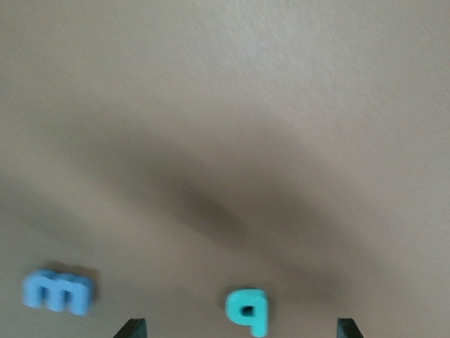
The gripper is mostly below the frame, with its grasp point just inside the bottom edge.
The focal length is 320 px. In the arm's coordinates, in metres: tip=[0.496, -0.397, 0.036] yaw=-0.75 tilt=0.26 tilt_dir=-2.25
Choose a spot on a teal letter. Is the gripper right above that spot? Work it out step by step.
Teal letter: pixel (247, 311)
Going straight down, the gripper lands at: (245, 274)
Offset right in the picture ≈ 0.000 m
Offset up in the picture ≈ -0.028 m
Picture right, in the arm's axes = (cos(yaw), sin(yaw)) = (cos(-0.75), sin(-0.75)) = (0.732, -0.682)
Picture up, in the arm's axes = (-sin(yaw), cos(yaw)) = (0.682, 0.732)
Move = offset right × picture right + offset up × picture up = 0.000 × (0.732, -0.682) + (-0.028) × (0.682, 0.732) = (-0.019, -0.020) m
Goal = tip + move = (0.496, -0.397) + (-0.019, -0.020) = (0.477, -0.417) m
Distance to move = √((-0.019)² + (-0.020)²) = 0.028 m
Lined up (within 0.02 m)? 0.028 ≥ 0.02, so no
